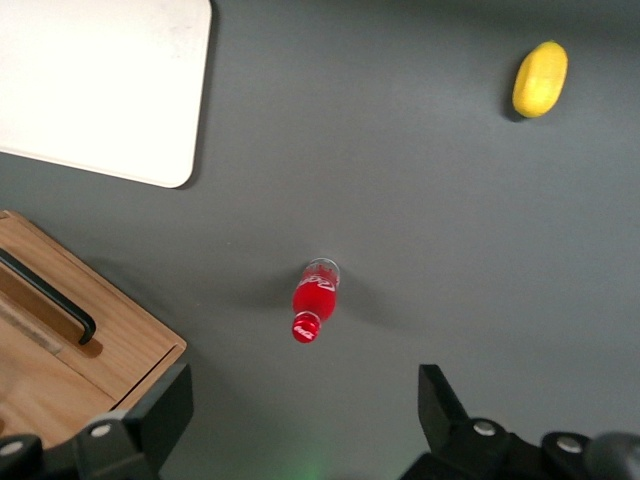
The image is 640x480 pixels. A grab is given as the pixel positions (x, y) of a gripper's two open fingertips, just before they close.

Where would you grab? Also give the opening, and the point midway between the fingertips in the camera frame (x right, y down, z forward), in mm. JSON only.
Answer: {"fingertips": [[285, 313], [330, 324]], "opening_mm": 50, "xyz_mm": [-18, 87, 426]}

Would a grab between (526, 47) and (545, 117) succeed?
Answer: Yes

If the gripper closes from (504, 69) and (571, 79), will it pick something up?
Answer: Yes

